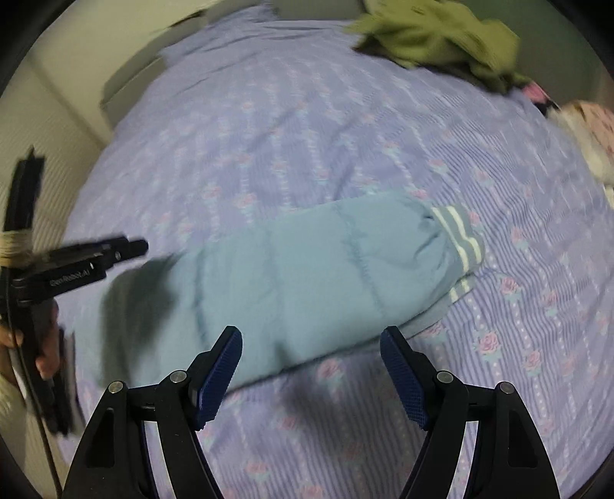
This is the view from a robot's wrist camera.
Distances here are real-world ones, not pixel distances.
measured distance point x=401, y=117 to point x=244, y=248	304 millimetres
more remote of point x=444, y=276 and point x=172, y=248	point x=172, y=248
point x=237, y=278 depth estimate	211 millimetres
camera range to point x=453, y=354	171 millimetres
